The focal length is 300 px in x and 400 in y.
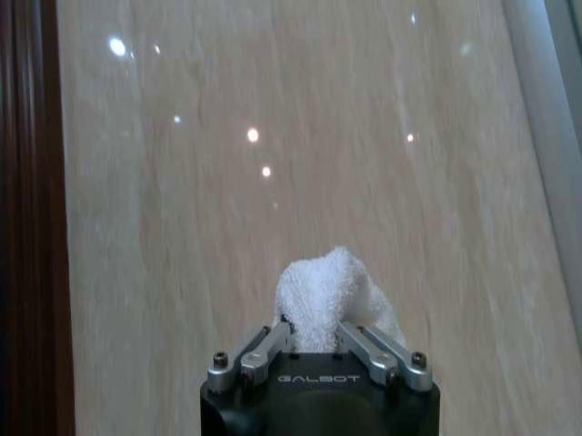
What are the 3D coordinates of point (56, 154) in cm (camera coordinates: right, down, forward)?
(-24.5, -5.3, 29.7)

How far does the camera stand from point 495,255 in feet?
0.965

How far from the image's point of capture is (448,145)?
12.09 inches

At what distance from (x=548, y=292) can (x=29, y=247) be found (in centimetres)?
50.9

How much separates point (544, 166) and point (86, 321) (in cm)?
48.4

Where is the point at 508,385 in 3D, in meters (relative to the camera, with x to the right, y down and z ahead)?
(0.209, 0.118, 0.280)

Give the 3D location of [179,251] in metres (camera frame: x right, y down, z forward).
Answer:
(-0.117, 0.021, 0.297)

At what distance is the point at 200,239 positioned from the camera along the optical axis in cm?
29.8

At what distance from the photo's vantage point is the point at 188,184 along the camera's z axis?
0.304 meters

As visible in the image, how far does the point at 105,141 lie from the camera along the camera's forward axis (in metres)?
0.310

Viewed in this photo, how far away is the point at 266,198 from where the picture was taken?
0.302 metres

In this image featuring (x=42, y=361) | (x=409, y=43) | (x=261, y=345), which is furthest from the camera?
(x=409, y=43)

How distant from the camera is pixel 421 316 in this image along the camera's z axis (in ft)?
0.946

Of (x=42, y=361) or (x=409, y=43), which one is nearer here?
(x=42, y=361)

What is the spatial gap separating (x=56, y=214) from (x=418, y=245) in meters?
0.366

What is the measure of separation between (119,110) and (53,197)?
93mm

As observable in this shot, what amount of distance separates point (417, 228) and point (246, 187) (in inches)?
7.05

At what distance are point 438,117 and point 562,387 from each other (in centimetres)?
23.2

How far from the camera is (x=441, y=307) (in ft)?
0.947

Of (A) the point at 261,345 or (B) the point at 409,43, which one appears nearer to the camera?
(A) the point at 261,345

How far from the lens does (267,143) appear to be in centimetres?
30.8

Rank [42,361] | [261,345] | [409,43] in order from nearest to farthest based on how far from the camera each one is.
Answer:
1. [261,345]
2. [42,361]
3. [409,43]
